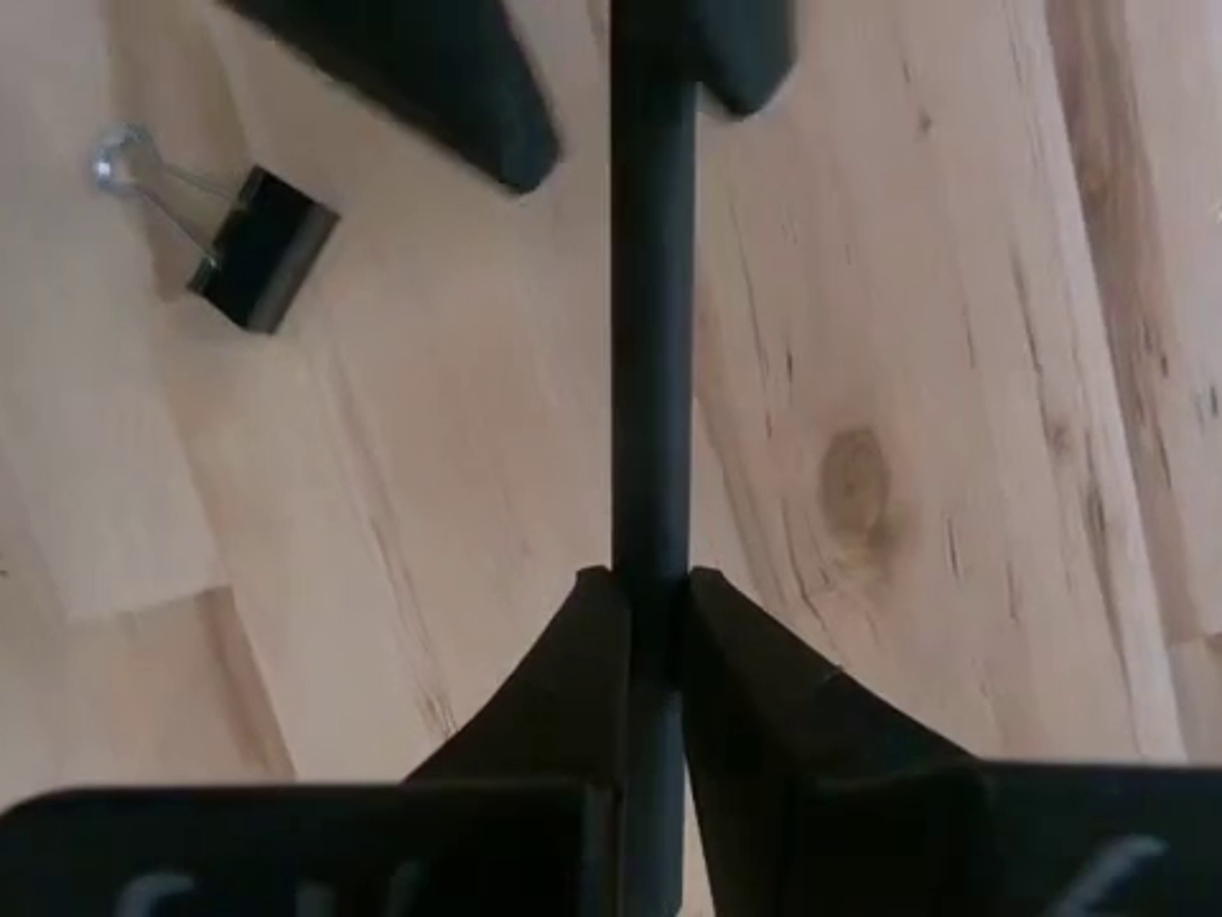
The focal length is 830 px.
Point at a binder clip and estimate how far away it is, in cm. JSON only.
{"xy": [258, 263], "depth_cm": 18.0}
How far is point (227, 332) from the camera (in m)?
0.192
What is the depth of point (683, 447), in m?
0.101
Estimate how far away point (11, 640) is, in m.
0.203
